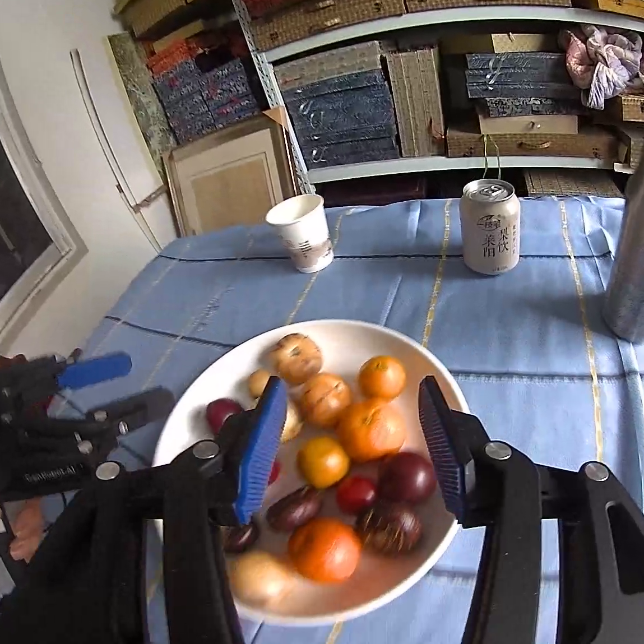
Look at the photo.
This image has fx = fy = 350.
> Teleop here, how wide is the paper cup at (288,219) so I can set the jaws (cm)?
Approximately 5.8 centimetres
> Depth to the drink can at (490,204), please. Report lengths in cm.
Approximately 30.3 centimetres
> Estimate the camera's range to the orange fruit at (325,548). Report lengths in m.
Approximately 0.158 metres
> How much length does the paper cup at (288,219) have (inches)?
Approximately 4.0 inches
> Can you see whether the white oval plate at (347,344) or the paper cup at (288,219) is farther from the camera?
The paper cup
